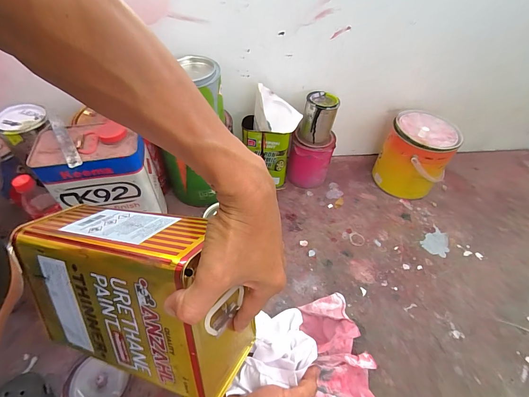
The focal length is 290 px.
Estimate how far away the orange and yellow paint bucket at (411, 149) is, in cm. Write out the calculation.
Edge pixels: (434, 115), (398, 197)
True size ≈ 23.4 cm
Size in the image = √((434 − 398)² + (197 − 115)²) = 90 px
Depth = focal length × true size ÷ size in the image = 290 × 23.4 ÷ 90 = 75.4 cm
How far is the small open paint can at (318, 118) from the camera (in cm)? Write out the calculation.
Edge pixels: (326, 91), (310, 145)
True size ≈ 13.1 cm
Size in the image = √((326 − 310)² + (145 − 91)²) = 56 px
Depth = focal length × true size ÷ size in the image = 290 × 13.1 ÷ 56 = 67.8 cm
